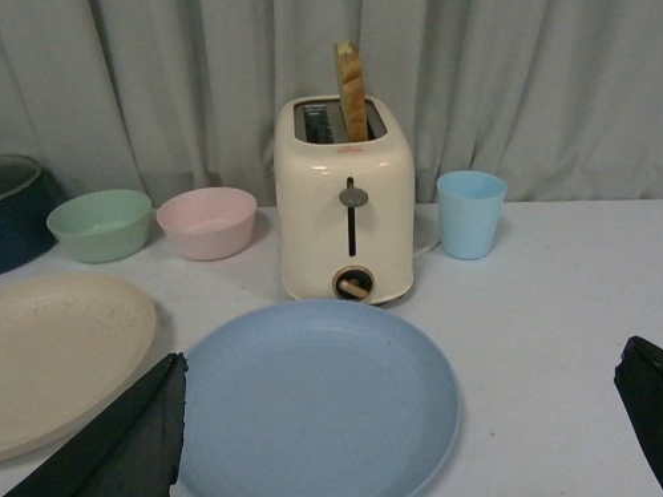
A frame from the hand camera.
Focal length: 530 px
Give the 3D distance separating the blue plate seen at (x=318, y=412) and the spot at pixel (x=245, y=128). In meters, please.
about 0.367 meters
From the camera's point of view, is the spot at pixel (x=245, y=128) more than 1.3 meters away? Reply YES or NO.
NO
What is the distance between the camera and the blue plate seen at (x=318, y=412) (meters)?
about 0.414 meters
